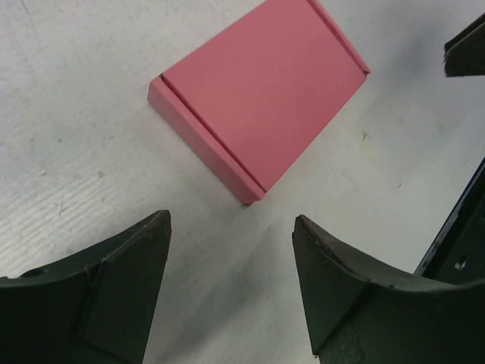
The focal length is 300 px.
Distance between end-effector fingertips and the pink-red paper box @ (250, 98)? -> 6.6 centimetres
